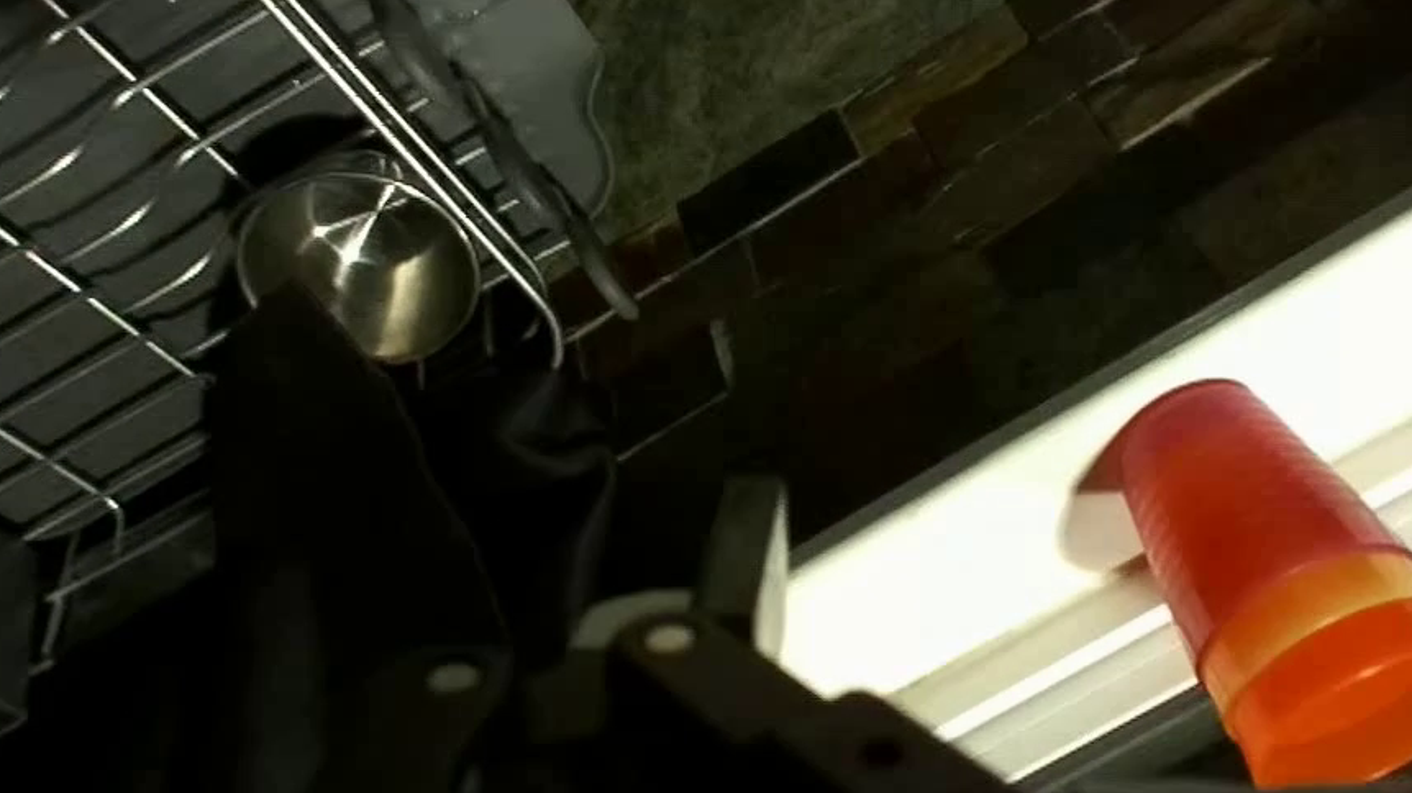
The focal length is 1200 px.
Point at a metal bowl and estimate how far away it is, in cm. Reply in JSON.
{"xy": [346, 236], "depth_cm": 50.5}
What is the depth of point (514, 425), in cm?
52.8
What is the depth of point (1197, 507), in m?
0.36
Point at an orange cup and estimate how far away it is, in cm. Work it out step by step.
Pixel: (1330, 674)
Opposite edges: (1180, 628), (1389, 532)
Span in the image = √((1389 - 1180)² + (628 - 532)²) = 230 px
Physical span ≈ 6.4 cm
Depth = focal length · physical span / span in the image = 1200 · 6.4 / 230 = 33.4 cm
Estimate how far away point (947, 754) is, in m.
0.09
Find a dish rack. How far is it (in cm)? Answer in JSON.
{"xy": [91, 40], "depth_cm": 45.5}
